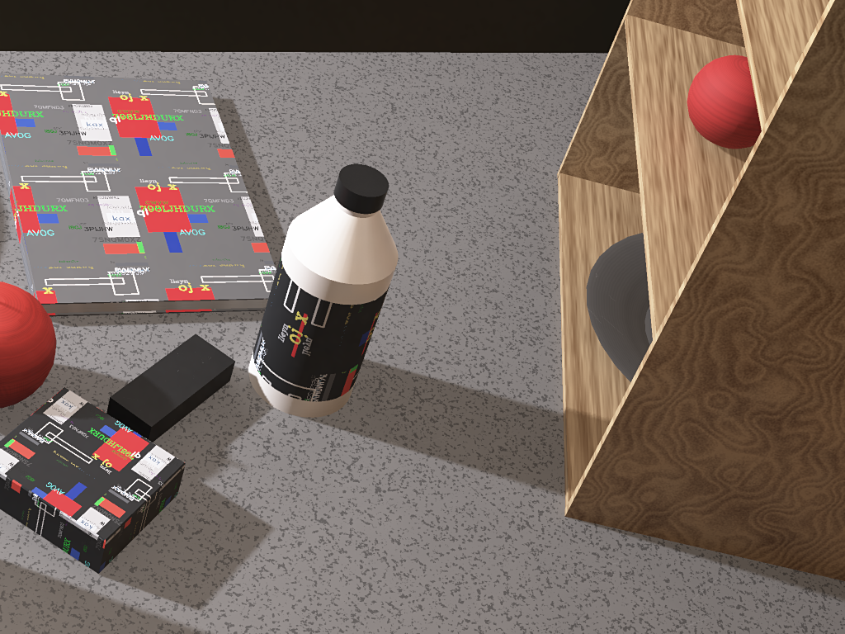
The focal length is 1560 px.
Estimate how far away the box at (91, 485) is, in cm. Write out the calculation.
True span ≈ 9.3 cm
Endpoints: (11, 432), (148, 523)
Apparent span = sqrt((148 - 11)^2 + (523 - 432)^2) = 164 px
Depth = focal length * true span / apparent span = 1560 * 9.3 / 164 = 88.5 cm
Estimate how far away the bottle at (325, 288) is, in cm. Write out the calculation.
True span ≈ 6.7 cm
Endpoints: (275, 272), (381, 307)
Apparent span = sqrt((381 - 275)^2 + (307 - 272)^2) = 112 px
Depth = focal length * true span / apparent span = 1560 * 6.7 / 112 = 93.3 cm
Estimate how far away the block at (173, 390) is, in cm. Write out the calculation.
True span ≈ 3.7 cm
Endpoints: (153, 365), (190, 411)
Apparent span = sqrt((190 - 153)^2 + (411 - 365)^2) = 59 px
Depth = focal length * true span / apparent span = 1560 * 3.7 / 59 = 97.8 cm
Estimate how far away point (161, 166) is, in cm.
111.7
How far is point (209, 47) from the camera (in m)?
1.681
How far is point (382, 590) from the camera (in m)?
0.908
